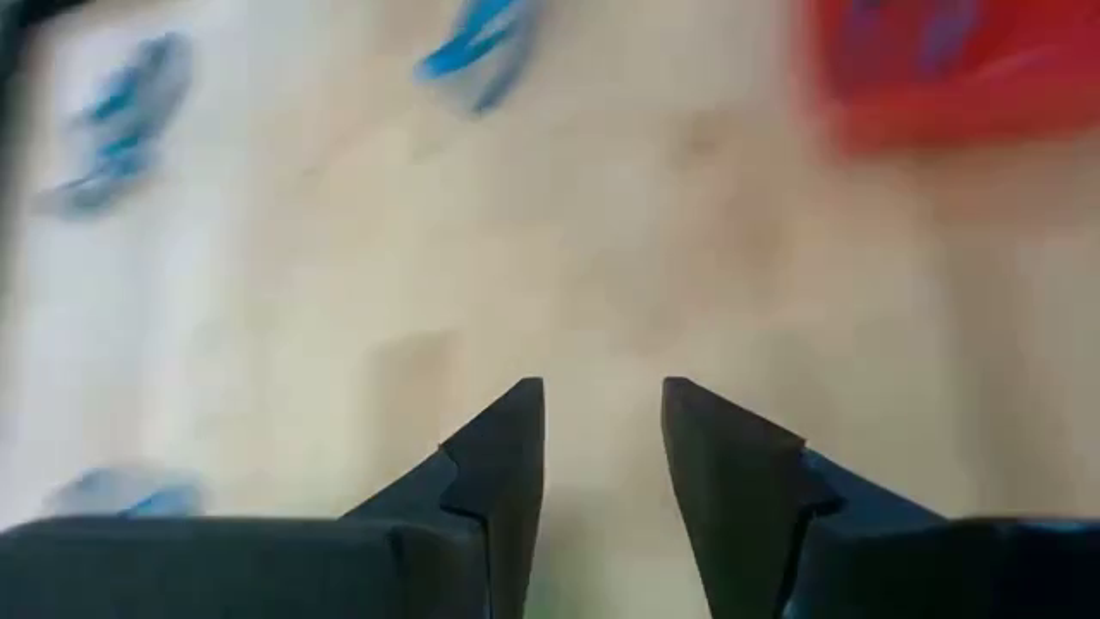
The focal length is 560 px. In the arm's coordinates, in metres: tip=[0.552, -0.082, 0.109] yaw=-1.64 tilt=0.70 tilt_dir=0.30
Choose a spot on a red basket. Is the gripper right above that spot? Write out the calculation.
Red basket: at (1009, 86)
Spot straight below the gripper: (667, 446)
Gap right in the image ≈ 0.113 m
Gap up in the image ≈ 0.101 m
Image right, in the arm's axes = (cos(yaw), sin(yaw)) = (cos(-1.64), sin(-1.64)) = (-0.069, -0.998)
Image up, in the arm's axes = (-sin(yaw), cos(yaw)) = (0.998, -0.069)
Move = gap right · image right + gap up · image up = 0.113 · (-0.069, -0.998) + 0.101 · (0.998, -0.069) = (0.093, -0.120) m
New position = tip + move = (0.552, -0.082) + (0.093, -0.120) = (0.645, -0.202) m
Length of the move = √(0.093² + (-0.120)²) = 0.152 m
Lined up (within 0.02 m)? 0.152 ≥ 0.02, so no
